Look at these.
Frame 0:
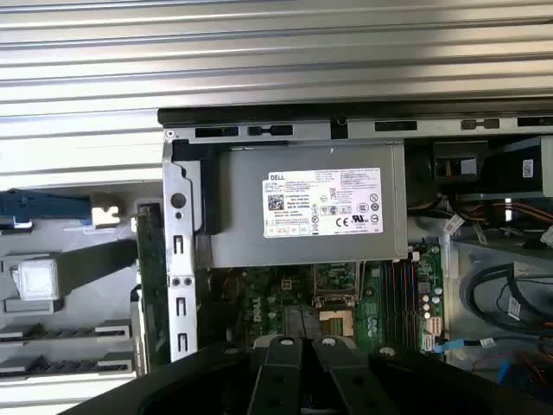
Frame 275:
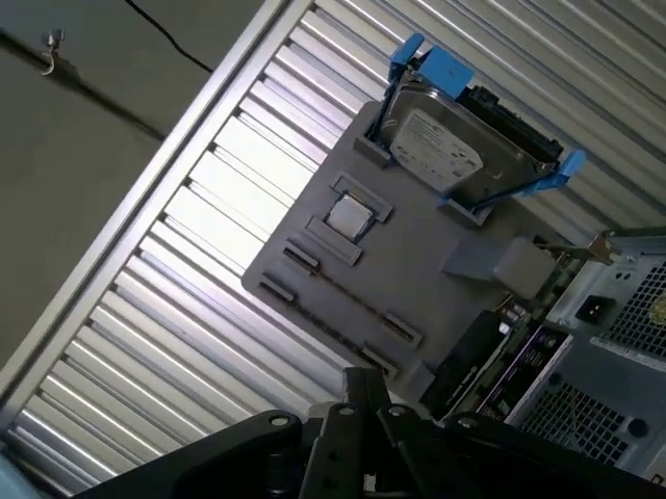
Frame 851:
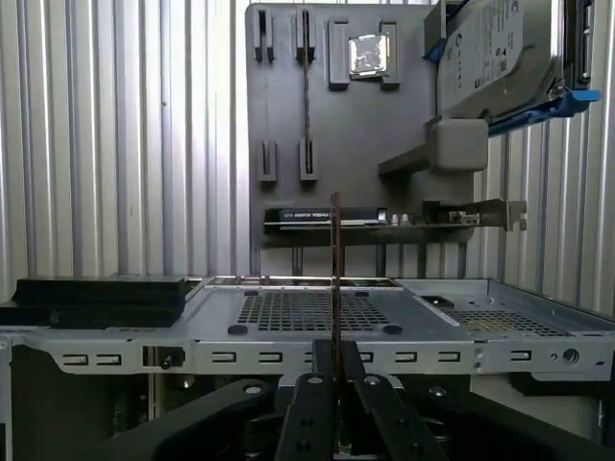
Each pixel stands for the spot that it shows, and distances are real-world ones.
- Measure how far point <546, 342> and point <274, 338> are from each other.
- 5.4 inches.
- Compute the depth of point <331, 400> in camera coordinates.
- 4.0 inches.
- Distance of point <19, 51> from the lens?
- 12.8 inches.
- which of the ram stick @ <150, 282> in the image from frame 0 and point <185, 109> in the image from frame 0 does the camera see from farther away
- The ram stick @ <150, 282> in the image from frame 0.
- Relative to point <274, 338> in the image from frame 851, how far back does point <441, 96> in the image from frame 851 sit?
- 5.6 inches.
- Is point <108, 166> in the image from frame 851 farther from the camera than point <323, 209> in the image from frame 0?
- Yes.
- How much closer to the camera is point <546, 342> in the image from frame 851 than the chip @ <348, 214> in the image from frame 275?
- 6.7 inches.
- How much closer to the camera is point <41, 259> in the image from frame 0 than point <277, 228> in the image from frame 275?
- 5.3 inches.
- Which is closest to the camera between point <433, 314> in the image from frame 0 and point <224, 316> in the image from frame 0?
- Point <224, 316> in the image from frame 0.
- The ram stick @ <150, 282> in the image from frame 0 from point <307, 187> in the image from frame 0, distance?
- 7.1 inches.
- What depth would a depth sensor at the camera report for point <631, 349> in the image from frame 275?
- 10.4 inches.
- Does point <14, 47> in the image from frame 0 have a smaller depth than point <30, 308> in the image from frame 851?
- No.
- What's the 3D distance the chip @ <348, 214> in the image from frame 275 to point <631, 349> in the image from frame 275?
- 8.9 inches.
